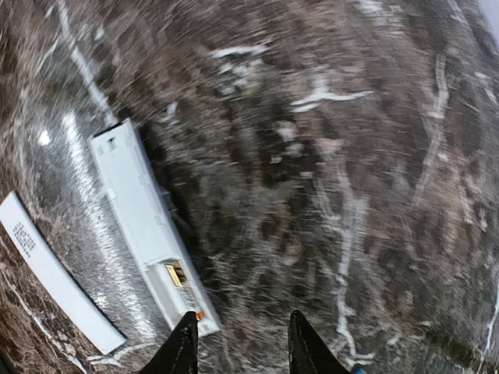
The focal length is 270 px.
**How much does the wrist need to advance for the fingertips to be even with the white strip at <49, 270>? Measure in centimeters. No need to be exact.**
around 5 cm

**How far does the white strip at <49, 270> sit to either side of the jaws? Measure in centimeters. No need to be exact.**
14 cm to the left

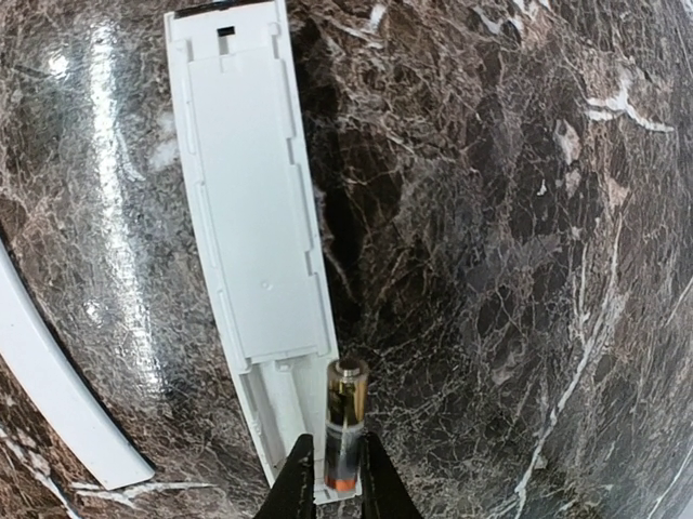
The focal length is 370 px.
**How much does the wrist need to advance for the fingertips to be even with the white strip at <29, 350>? Measure in centimeters. No need to be exact.**
around 1 cm

**How far does the white strip at <29, 350> sit to either side of the jaws? Measure in centimeters. No need to be exact.**
11 cm to the left

